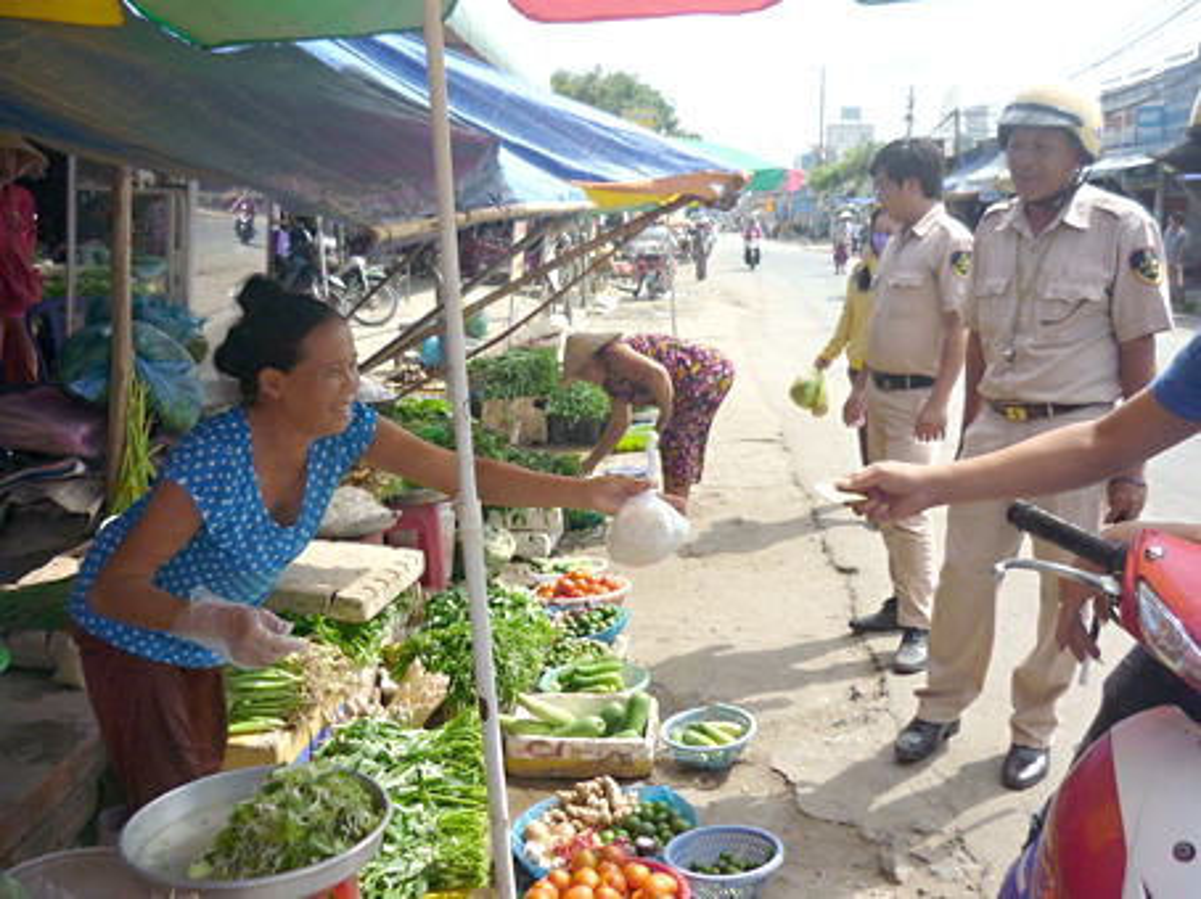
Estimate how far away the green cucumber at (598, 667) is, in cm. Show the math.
Opposite edges: (574, 668), (623, 663)
Actual size: about 21.3 cm
Apparent size = sqrt((623 - 574)^2 + (668 - 663)^2) = 49 px
Focal length: about 970 px
Depth = focal length * actual size / apparent size = 970 * 21.3 / 49 = 421.7 cm
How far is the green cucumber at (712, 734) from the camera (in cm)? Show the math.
Opposite edges: (692, 725), (736, 739)
Actual size: about 18.2 cm
Apparent size = sqrt((736 - 692)^2 + (739 - 725)^2) = 46 px
Depth = focal length * actual size / apparent size = 970 * 18.2 / 46 = 383.8 cm
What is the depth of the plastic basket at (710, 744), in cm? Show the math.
Opposite edges: (659, 734), (755, 734)
Actual size: about 37.2 cm
Apparent size = 755 - 659 = 96 px
Depth = focal length * actual size / apparent size = 970 * 37.2 / 96 = 375.9 cm
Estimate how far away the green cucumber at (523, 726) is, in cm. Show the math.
Opposite edges: (500, 723), (554, 728)
Actual size: about 21.6 cm
Apparent size = sqrt((554 - 500)^2 + (728 - 723)^2) = 54 px
Depth = focal length * actual size / apparent size = 970 * 21.6 / 54 = 388.0 cm
